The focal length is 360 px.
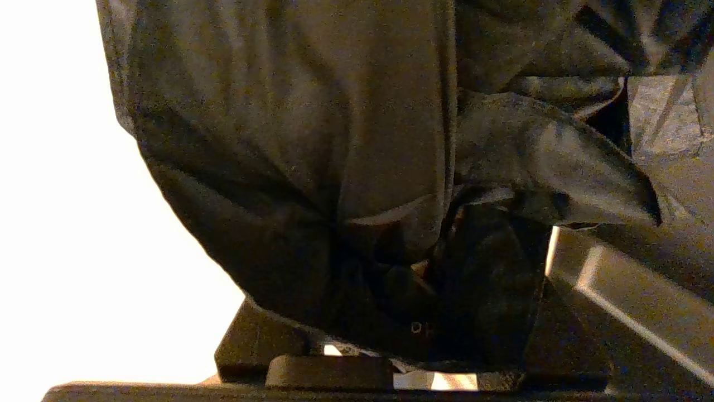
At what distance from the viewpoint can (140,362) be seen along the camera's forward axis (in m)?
0.687

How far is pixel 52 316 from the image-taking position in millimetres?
570

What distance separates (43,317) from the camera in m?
0.561

